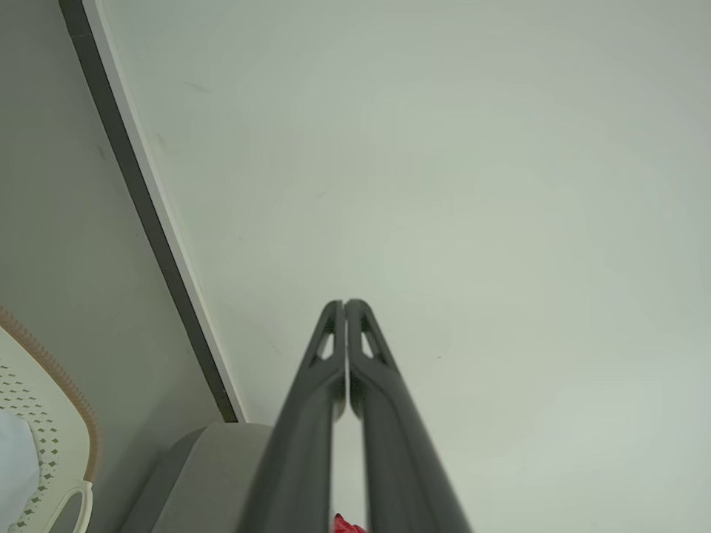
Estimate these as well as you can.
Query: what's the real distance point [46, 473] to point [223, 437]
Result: 33.0 centimeters
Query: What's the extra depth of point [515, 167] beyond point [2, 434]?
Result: 27.4 centimeters
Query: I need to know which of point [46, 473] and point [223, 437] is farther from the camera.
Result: point [223, 437]
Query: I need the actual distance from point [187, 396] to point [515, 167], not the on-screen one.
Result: 85.0 centimeters
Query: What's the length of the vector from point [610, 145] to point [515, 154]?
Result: 15.2 centimeters
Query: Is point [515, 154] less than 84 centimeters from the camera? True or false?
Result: true
